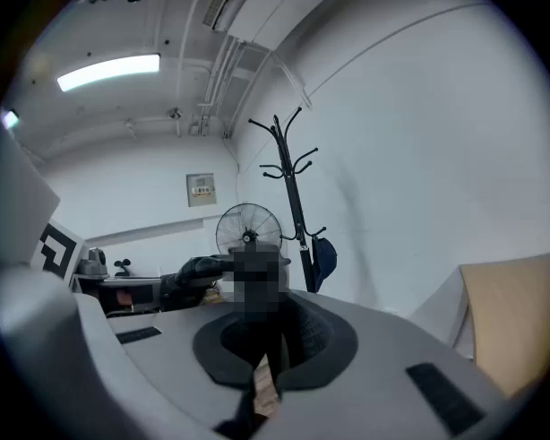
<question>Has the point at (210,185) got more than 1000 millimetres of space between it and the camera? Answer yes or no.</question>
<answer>yes</answer>
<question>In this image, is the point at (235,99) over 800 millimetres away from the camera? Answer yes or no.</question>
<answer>yes</answer>
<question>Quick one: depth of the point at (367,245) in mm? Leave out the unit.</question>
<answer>780</answer>
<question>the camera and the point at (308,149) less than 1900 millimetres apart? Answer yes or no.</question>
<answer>yes</answer>
